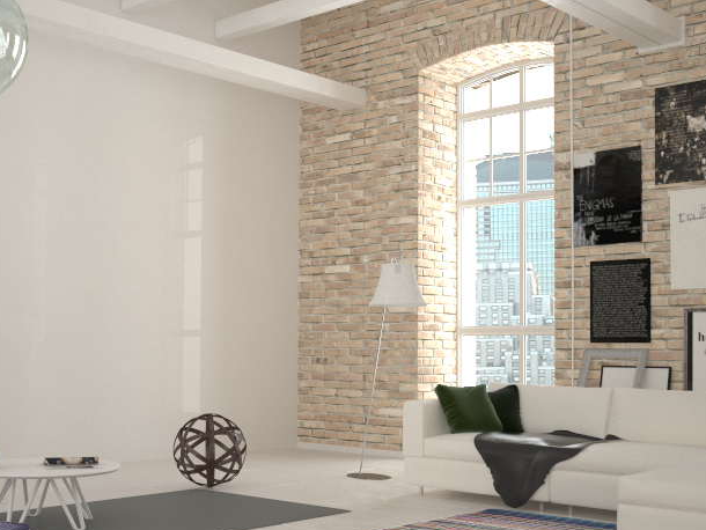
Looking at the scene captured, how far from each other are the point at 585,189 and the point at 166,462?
172 inches

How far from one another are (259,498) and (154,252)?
3.26 m

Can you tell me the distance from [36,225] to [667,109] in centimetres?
522

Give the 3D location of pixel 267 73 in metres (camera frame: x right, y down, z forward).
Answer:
(-0.78, -1.75, 9.46)

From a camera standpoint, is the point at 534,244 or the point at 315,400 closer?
the point at 534,244

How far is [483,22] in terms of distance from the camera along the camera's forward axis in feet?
31.9

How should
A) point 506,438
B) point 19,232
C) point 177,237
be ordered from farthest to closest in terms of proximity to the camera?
point 177,237, point 19,232, point 506,438

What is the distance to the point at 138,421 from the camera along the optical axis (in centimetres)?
922

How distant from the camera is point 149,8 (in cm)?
930

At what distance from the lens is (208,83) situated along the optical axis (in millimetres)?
10123

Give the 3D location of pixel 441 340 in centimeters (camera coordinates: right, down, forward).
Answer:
(86, 75, 1026)

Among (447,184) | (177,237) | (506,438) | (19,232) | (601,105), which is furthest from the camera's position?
(447,184)

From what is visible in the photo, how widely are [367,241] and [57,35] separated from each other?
376 centimetres

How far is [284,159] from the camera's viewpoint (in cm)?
1090

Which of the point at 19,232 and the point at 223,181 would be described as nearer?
the point at 19,232

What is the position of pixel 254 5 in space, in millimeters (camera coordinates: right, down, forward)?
(-1026, -2666, 10671)

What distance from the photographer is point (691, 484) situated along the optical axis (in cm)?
498

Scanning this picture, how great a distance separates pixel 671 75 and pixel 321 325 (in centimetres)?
418

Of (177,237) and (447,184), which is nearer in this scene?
(177,237)

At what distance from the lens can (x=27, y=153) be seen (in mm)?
8476

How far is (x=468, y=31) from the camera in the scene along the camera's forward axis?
32.2 feet

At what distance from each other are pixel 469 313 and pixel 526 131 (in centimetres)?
185

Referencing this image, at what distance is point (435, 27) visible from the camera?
33.0 ft
